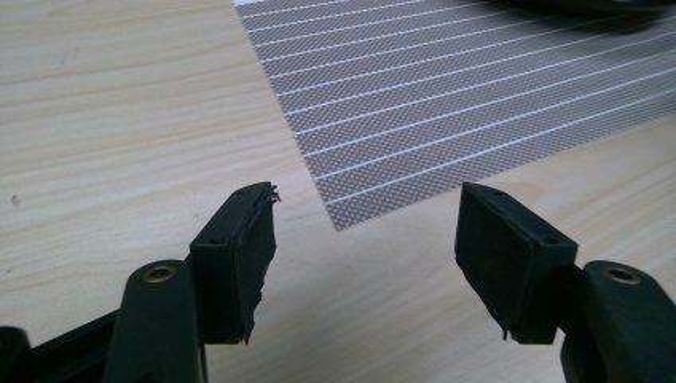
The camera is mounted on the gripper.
In this picture, how far from the camera is the point at column 520, row 249? In cm, please. Round it. Return JSON. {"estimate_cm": 7}
Is the point at column 172, row 39 nearer to the point the photo was taken from than the point at column 651, row 249? Return JSON. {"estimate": false}
From the camera, how far is the point at column 219, row 221? In cm, please. Round it. Return JSON. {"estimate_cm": 8}
Need the camera-distance difference: the point at column 43, row 120 minus the point at column 225, row 318. In cm, please. Round it. Return JSON. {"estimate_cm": 8}
Report the point-to-point distance between the point at column 225, row 318 and the point at column 172, row 39. In cm, please. Round it. Return JSON. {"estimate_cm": 17}
